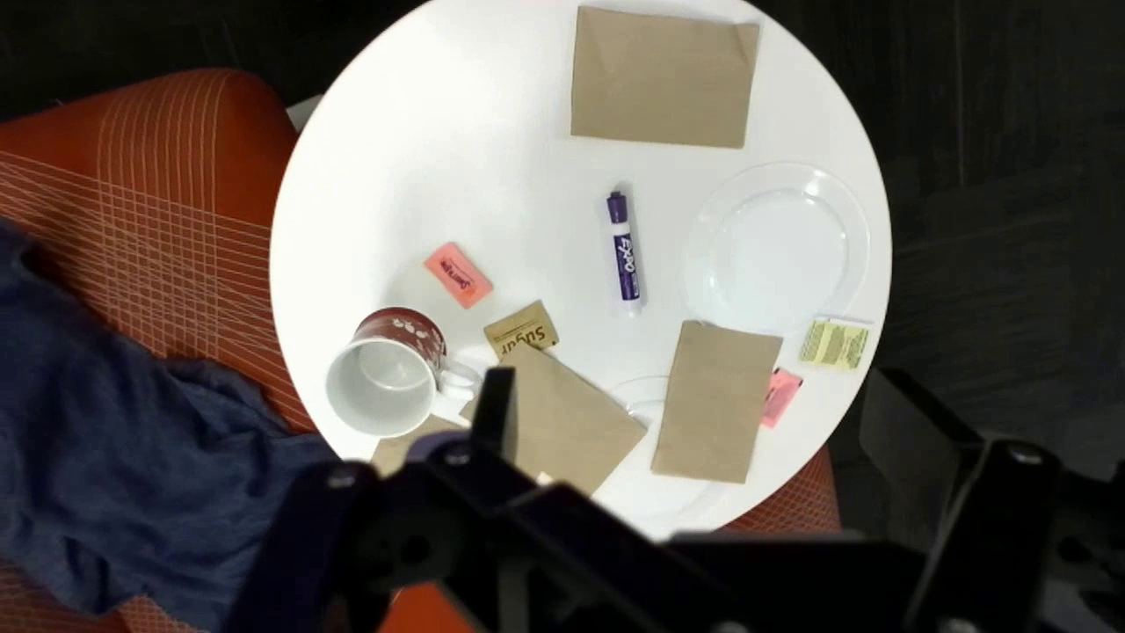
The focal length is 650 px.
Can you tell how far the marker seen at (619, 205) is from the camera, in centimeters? The marker seen at (619, 205) sits about 60.4 centimeters away.
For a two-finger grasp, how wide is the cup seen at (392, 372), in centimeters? It's about 12.8 centimeters across.
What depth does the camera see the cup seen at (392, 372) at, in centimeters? I'd estimate 64.4 centimeters.
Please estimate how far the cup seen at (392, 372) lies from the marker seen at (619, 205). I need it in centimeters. My estimate is 27.7 centimeters.
